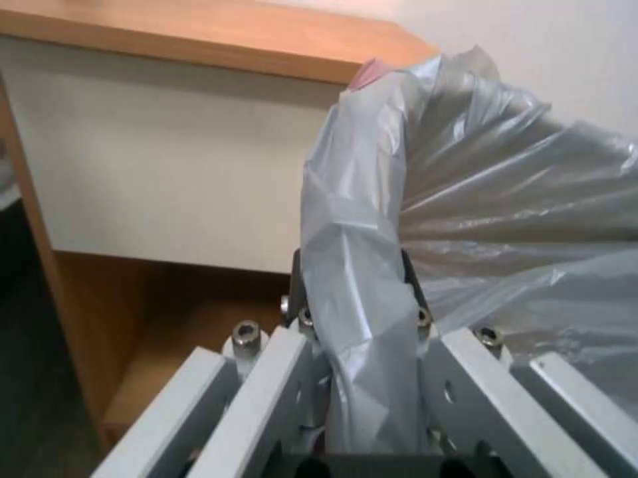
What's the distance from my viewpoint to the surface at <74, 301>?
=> about 0.358 m
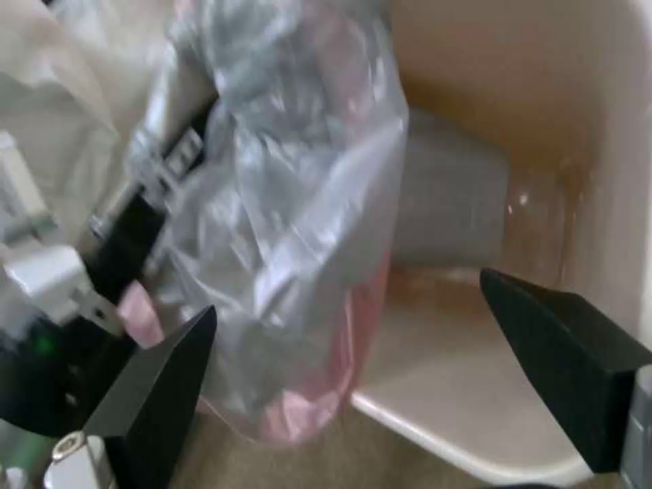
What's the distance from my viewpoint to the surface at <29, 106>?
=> about 0.354 m
